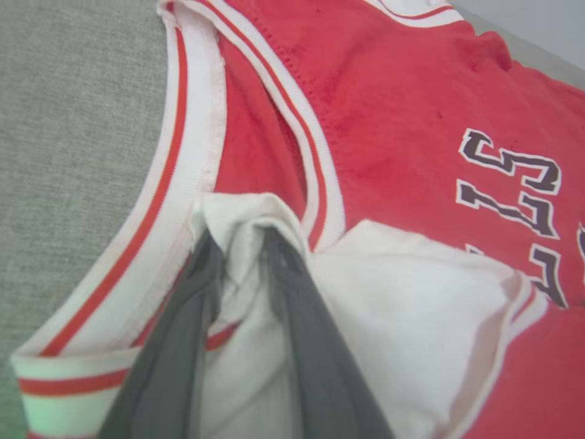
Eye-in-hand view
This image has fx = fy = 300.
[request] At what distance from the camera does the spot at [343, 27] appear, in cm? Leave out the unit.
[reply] 15.7
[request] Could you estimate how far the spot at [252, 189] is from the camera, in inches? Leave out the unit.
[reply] 4.3
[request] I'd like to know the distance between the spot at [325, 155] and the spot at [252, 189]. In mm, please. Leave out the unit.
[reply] 35
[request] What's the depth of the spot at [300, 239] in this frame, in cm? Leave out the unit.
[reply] 9.5
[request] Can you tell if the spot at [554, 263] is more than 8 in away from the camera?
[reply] no
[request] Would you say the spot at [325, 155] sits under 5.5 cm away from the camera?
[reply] no
